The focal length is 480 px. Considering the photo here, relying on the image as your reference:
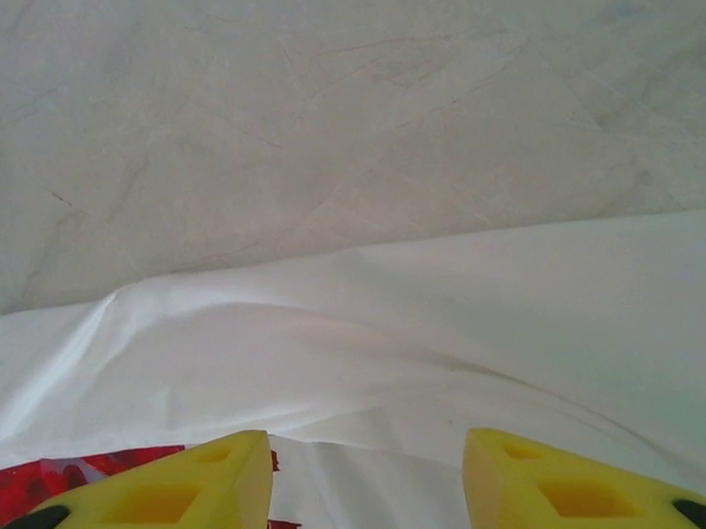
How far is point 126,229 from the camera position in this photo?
9.56 inches

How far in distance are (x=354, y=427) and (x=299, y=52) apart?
15.6 centimetres

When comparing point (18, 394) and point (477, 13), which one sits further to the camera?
point (18, 394)

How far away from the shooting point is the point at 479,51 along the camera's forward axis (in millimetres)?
169

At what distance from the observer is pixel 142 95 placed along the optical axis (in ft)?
0.778

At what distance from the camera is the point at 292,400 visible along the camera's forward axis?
20.2 centimetres

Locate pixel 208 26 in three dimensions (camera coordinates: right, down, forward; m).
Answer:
(-0.066, -0.109, 0.220)

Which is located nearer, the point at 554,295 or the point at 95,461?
the point at 554,295

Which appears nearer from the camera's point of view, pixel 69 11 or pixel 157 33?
pixel 157 33

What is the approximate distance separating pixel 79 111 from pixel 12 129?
0.058 metres

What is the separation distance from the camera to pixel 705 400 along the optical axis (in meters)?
0.142

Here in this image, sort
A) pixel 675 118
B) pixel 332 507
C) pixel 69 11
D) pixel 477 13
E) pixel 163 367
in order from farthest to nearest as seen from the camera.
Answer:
pixel 69 11, pixel 163 367, pixel 332 507, pixel 477 13, pixel 675 118

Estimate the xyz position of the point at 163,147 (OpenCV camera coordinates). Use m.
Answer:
(-0.092, -0.057, 0.232)

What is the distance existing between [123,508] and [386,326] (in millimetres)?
127

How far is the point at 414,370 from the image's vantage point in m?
0.180

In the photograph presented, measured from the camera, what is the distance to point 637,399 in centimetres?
15.0

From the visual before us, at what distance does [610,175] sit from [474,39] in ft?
0.221

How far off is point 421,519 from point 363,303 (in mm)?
86

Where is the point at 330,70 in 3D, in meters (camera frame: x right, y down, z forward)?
(-0.009, -0.078, 0.194)

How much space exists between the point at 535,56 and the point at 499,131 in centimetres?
2.7

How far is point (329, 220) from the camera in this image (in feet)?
0.640

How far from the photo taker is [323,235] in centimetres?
19.6

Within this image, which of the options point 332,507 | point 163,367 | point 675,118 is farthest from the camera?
point 163,367
